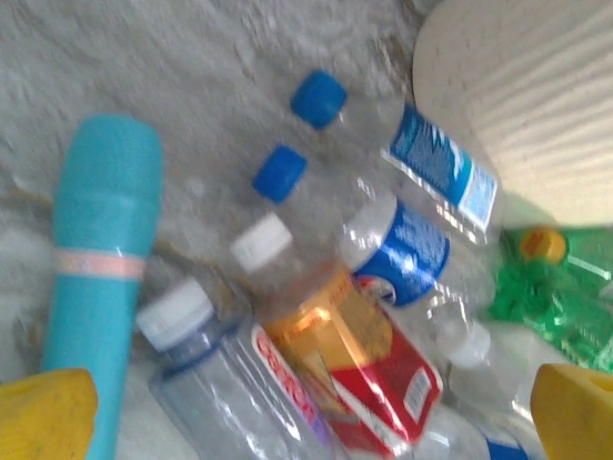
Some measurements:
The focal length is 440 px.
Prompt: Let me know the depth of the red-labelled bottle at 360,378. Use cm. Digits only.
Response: 20.5

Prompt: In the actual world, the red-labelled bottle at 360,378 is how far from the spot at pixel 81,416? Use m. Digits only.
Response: 0.139

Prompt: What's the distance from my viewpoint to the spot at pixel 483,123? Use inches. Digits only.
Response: 11.3

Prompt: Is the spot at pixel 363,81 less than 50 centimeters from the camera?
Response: yes

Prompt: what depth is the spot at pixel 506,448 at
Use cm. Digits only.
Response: 24.5

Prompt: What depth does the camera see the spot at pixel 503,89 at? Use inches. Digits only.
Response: 10.5

